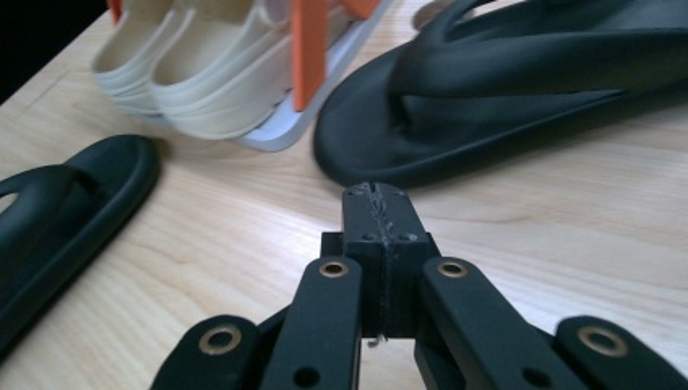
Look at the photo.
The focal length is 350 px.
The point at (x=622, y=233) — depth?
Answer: 16.0cm
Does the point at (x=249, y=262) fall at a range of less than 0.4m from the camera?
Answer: yep
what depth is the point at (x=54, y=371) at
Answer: 21.8cm
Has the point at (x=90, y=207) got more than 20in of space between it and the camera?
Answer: nope
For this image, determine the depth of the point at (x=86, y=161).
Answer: 30.0cm
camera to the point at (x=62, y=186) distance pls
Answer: 24.6cm
